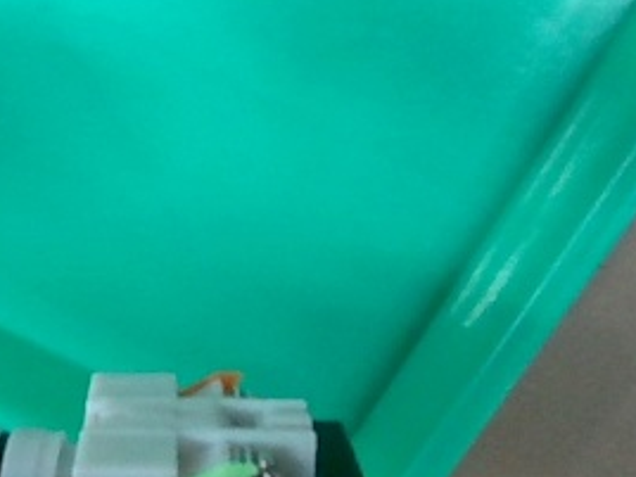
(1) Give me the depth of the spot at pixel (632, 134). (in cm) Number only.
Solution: 24.6
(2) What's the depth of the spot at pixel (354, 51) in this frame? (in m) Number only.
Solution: 0.256
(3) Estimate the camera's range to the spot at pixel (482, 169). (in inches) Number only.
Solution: 10.6
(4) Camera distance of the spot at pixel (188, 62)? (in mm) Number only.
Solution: 256
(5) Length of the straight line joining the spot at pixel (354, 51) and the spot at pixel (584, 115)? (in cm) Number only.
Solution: 6.4
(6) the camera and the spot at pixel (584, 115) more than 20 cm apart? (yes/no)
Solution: Yes
